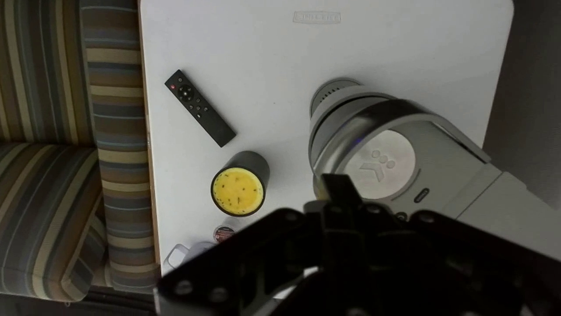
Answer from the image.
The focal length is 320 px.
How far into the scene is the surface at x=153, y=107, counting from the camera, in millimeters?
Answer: 594 mm
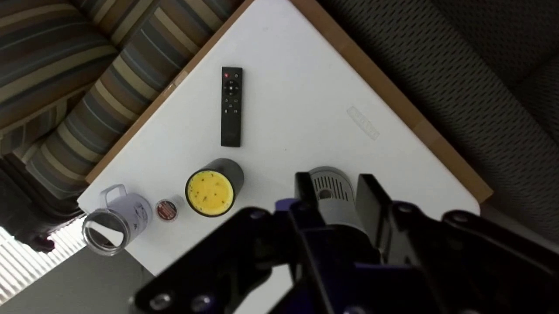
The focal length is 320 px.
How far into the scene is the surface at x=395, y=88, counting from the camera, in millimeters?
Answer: 628 mm
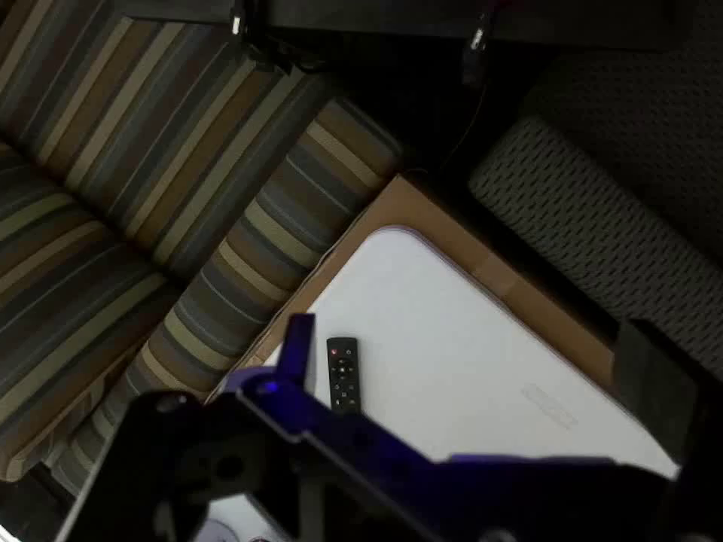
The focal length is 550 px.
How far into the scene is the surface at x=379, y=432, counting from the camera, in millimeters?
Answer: 94 mm
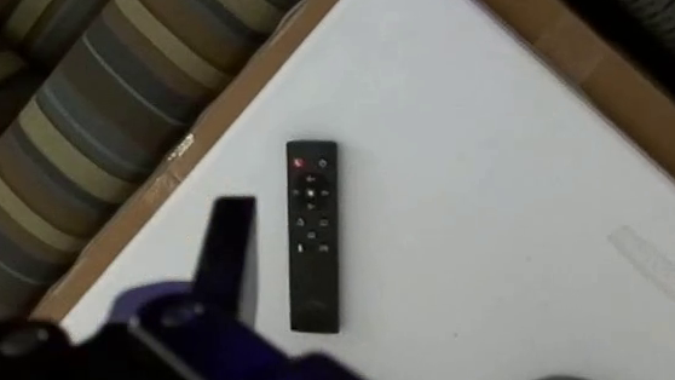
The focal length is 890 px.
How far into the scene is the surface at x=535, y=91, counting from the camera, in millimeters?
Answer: 641 mm
